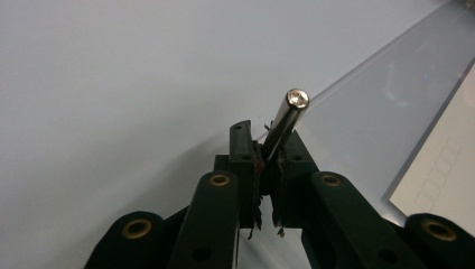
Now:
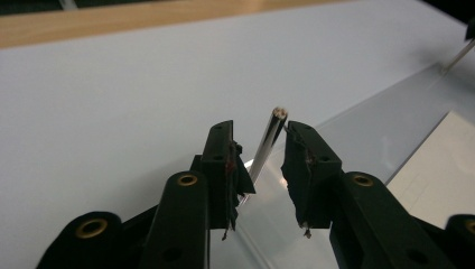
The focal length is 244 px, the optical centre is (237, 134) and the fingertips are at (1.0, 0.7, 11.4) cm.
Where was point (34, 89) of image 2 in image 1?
out of view
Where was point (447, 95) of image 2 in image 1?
[471, 37]
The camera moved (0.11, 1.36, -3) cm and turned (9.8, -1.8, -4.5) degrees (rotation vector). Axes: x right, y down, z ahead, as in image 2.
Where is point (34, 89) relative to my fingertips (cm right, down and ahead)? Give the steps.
Match in image 1: out of view, so can't triangulate
Depth: about 16.1 cm
Right of the camera: about -13.6 cm
Down from the camera: about -3.1 cm
From the fingertips = (right, down, depth) - fingertips = (-13.6, -3.1, 16.1) - (1.0, 0.7, 11.4) = (-14.6, -3.8, 4.7) cm
Would closing now pinch that exact spot? no
